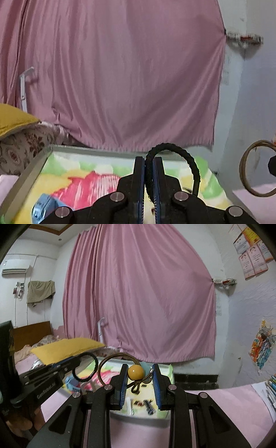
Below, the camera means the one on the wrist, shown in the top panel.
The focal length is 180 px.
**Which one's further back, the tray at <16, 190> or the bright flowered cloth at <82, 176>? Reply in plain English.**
Given the tray at <16, 190> and the bright flowered cloth at <82, 176>, the farther one from the lens is the bright flowered cloth.

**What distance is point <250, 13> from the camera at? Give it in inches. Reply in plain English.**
The distance from the camera to point <250, 13> is 45.8 inches.

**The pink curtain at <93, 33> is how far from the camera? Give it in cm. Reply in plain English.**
From where the picture was taken, the pink curtain at <93, 33> is about 116.1 centimeters away.

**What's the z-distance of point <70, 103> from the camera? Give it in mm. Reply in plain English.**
From the lens, point <70, 103> is about 1259 millimeters away.

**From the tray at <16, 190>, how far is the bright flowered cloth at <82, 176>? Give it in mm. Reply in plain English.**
In the real scene, the tray at <16, 190> and the bright flowered cloth at <82, 176> are separated by 141 millimeters, point to point.

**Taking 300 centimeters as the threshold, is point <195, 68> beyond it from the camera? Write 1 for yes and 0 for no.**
0

